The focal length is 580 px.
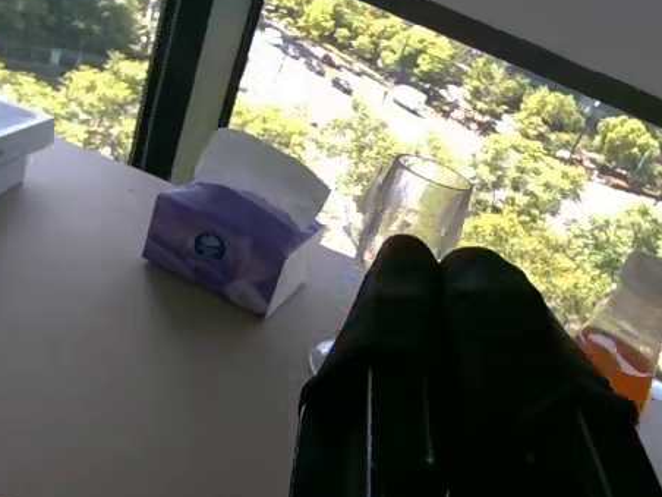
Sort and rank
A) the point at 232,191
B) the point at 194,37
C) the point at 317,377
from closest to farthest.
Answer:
the point at 317,377
the point at 232,191
the point at 194,37

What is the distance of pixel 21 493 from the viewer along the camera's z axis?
0.270 m

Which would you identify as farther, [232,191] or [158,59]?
[158,59]

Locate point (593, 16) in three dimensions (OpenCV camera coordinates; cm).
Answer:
(26.1, -23.1, 55.3)

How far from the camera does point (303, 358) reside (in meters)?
0.413

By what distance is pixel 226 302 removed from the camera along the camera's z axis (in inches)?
17.33

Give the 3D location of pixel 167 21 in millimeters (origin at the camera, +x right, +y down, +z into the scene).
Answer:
(-183, -256, 660)

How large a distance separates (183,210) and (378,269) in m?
0.366

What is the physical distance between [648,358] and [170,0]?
592mm

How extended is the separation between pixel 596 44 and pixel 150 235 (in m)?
0.463

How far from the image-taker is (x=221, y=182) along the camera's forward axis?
432 mm

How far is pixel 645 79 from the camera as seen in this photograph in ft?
1.842

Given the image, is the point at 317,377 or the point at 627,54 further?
the point at 627,54

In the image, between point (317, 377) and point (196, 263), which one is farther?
point (196, 263)

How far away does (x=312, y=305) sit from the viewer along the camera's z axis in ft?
1.544

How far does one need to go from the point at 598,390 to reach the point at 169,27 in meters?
0.689

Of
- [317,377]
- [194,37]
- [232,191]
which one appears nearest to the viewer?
[317,377]

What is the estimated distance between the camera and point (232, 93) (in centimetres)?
75.1

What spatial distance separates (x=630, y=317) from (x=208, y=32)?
54.9 cm

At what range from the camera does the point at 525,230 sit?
1.003 meters

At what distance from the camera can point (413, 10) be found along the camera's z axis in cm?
59.0

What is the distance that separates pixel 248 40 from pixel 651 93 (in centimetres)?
47.3

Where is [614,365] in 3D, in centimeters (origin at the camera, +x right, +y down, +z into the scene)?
(17.7, 7.3, 35.3)
